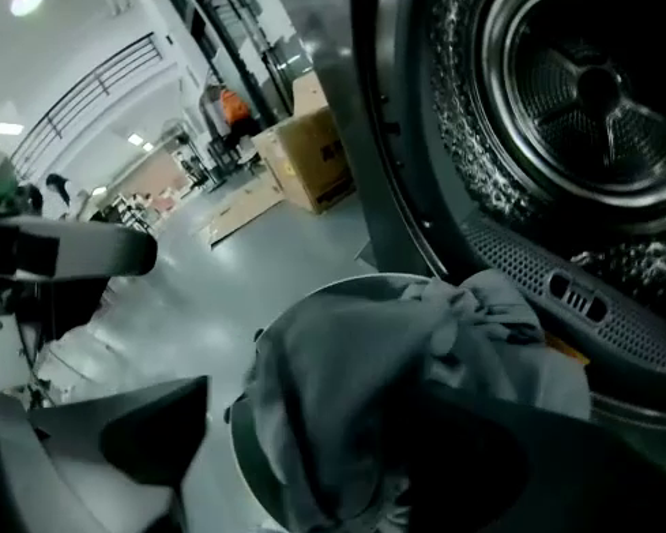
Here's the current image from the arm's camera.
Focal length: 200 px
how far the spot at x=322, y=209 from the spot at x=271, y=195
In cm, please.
Roughly 71.2 centimetres in a straight line.

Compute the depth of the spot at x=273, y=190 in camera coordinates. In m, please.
Around 1.683 metres.

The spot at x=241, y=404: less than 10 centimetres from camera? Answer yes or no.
no

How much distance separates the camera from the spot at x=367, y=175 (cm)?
Looks like 26.3 centimetres.

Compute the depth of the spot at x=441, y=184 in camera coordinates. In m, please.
0.204 metres.

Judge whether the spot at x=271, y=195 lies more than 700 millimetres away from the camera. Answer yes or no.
yes

